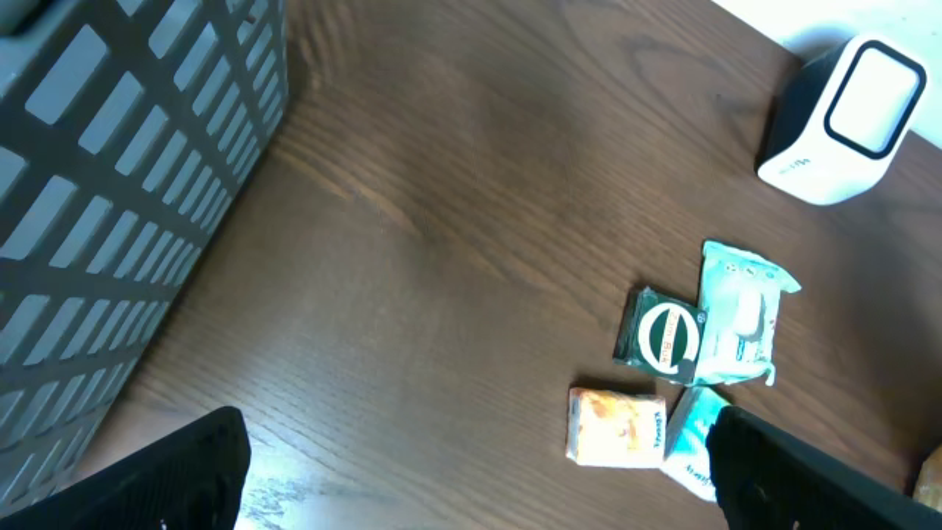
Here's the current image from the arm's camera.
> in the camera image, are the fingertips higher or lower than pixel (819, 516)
higher
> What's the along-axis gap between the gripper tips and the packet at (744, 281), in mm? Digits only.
291
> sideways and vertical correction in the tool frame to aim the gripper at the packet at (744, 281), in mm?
231 right, 120 down
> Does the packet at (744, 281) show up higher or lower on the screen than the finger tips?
higher
